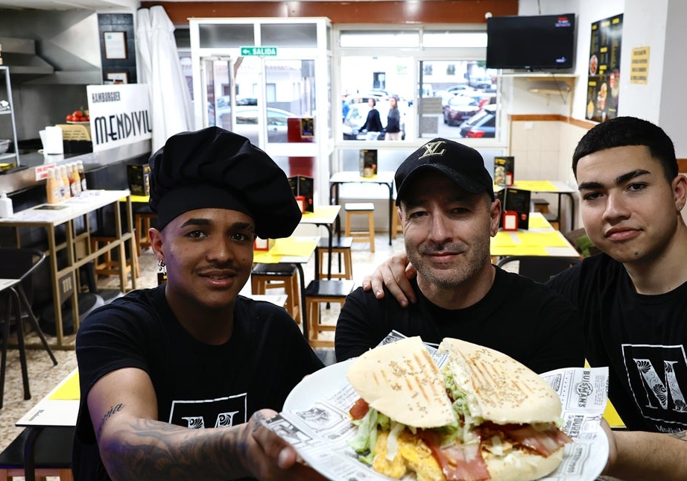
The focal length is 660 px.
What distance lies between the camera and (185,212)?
148cm

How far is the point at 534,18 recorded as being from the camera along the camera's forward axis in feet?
26.7

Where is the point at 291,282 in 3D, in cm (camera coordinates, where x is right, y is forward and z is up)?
(-39, 498, -31)

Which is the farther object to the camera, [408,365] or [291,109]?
[291,109]

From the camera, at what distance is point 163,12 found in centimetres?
890

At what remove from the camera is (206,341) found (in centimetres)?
157

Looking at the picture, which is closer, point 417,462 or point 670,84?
point 417,462

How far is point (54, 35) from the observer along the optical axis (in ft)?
28.7

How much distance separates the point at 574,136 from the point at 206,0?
5.19 metres

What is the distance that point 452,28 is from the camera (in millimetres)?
9170

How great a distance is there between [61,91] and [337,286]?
595 centimetres

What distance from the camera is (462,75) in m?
9.36

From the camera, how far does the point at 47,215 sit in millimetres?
5383

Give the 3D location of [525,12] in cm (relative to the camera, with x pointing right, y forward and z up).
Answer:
(244, 882, 305)

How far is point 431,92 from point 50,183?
17.9 ft

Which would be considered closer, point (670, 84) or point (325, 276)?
point (670, 84)

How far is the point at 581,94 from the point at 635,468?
7.36 meters

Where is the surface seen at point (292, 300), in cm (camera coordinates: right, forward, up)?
(-39, 505, -45)

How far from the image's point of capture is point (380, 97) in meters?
9.55

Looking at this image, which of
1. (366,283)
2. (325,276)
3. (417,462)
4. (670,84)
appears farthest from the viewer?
(325,276)

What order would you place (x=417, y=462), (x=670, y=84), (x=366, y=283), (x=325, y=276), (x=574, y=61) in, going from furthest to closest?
(x=574, y=61) > (x=325, y=276) > (x=670, y=84) > (x=366, y=283) > (x=417, y=462)

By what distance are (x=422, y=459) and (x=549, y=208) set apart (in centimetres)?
818

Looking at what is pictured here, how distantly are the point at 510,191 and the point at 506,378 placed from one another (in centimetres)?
453
